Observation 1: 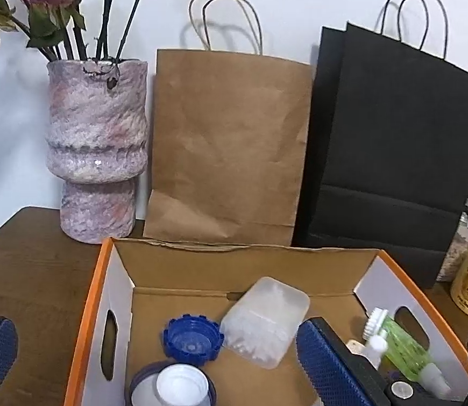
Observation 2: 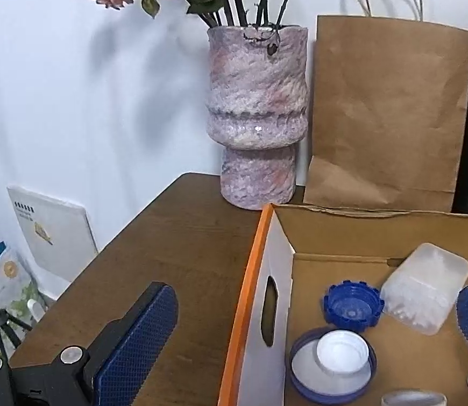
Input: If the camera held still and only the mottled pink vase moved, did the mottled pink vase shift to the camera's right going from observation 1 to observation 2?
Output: Yes
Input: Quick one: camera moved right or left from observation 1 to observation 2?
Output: Left
